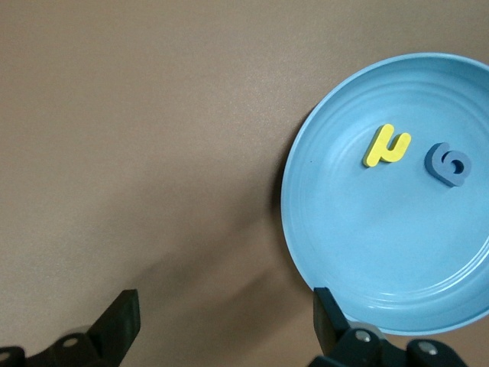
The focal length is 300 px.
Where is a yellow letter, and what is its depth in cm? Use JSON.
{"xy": [383, 147], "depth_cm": 21.1}
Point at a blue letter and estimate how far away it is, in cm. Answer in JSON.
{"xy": [447, 164], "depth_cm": 21.5}
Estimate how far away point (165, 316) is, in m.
0.228
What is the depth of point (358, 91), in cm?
20.5
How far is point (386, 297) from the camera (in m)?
0.223
